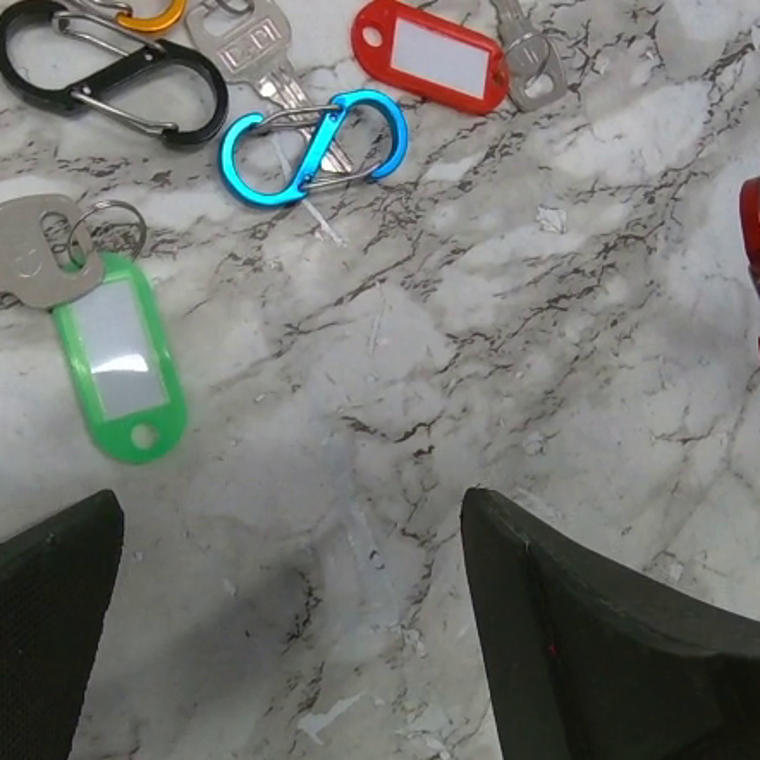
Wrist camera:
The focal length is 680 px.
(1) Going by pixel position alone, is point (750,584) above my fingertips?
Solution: no
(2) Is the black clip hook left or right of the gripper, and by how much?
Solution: 0.045 metres to the left
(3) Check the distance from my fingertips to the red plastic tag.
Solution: 0.128 metres
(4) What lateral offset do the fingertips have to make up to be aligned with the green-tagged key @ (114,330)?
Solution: 0.040 metres to the left
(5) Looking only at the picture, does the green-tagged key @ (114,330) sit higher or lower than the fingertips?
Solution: higher
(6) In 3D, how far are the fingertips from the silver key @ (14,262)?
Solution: 0.080 metres
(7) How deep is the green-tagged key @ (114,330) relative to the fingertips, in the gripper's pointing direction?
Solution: 0.032 metres
